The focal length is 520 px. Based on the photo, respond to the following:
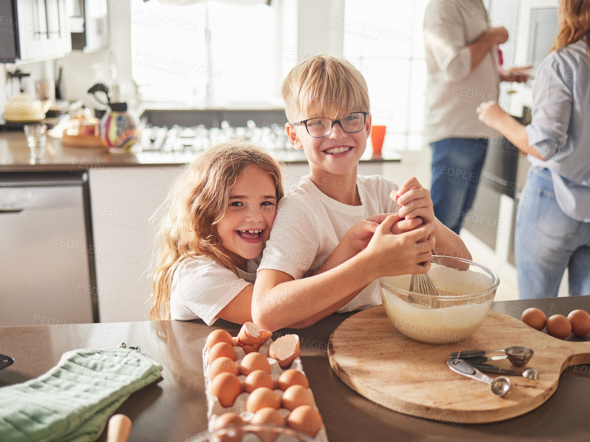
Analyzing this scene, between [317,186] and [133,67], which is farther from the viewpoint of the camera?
[133,67]

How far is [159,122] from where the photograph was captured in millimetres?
3907

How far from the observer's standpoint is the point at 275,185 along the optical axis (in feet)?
3.84

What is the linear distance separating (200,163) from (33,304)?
141 cm

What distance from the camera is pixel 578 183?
164 centimetres

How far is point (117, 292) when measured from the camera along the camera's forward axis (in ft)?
7.46

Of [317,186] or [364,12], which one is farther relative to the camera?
[364,12]

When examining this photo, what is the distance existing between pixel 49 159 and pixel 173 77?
8.34 ft

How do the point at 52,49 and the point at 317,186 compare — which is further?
the point at 52,49

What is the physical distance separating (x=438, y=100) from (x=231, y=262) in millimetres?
1482

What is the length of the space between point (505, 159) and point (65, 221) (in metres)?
2.33

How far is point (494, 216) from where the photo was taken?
318 centimetres

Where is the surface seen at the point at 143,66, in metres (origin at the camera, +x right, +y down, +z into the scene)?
(-1.28, -1.31, 4.33)

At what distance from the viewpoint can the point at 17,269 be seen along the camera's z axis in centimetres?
211

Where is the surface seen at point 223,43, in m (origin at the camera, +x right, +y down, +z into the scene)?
(-0.62, -1.55, 4.51)

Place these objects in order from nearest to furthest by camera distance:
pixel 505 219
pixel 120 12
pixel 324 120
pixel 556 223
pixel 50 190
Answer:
1. pixel 324 120
2. pixel 556 223
3. pixel 50 190
4. pixel 505 219
5. pixel 120 12

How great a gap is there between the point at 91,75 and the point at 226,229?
11.3 feet

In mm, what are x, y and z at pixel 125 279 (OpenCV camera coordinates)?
(-745, 256, 2264)

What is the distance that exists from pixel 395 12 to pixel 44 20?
2.92 metres

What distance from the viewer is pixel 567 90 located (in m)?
1.58

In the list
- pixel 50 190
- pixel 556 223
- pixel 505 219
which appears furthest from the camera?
pixel 505 219

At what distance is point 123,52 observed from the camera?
4182 mm

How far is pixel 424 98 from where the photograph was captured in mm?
4396
